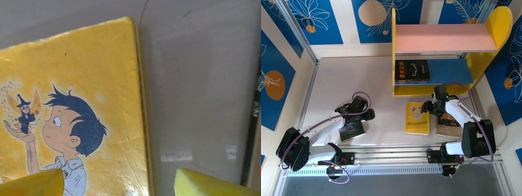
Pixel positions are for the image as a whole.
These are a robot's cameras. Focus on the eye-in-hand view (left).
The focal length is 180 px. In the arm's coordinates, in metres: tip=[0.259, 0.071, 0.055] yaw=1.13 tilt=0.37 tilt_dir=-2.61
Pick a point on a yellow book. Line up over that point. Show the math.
Yellow book: at (71, 121)
Spot straight below the gripper: (128, 161)
Error right in the picture ≈ -0.039 m
Error up in the picture ≈ 0.020 m
Picture right, in the arm's axes = (cos(yaw), sin(yaw)) = (cos(1.13), sin(1.13)) = (0.427, 0.904)
Picture up, in the arm's axes = (-sin(yaw), cos(yaw)) = (-0.904, 0.427)
Move = error right · picture right + error up · picture up = -0.039 · (0.427, 0.904) + 0.020 · (-0.904, 0.427) = (-0.035, -0.027) m
Goal = tip + move = (0.259, 0.071) + (-0.035, -0.027) = (0.224, 0.044) m
Distance to move = √((-0.035)² + (-0.027)²) = 0.044 m
Lined up before moving (within 0.02 m)? 0.044 ≥ 0.02, so no
